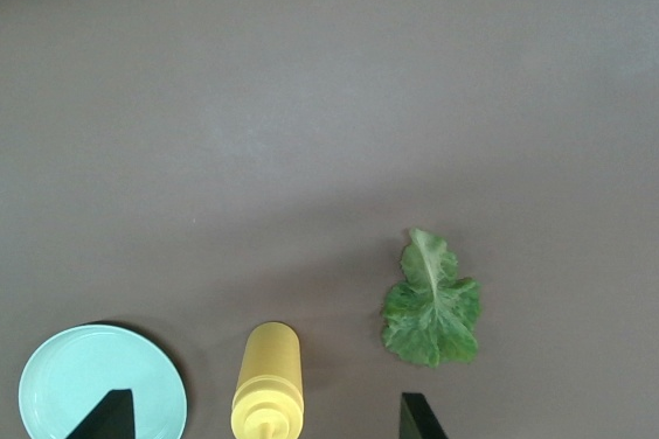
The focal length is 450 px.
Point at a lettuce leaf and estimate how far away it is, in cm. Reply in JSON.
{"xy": [432, 307], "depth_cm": 51.7}
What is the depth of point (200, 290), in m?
0.534
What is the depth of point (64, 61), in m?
0.491
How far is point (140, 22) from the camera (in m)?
0.484
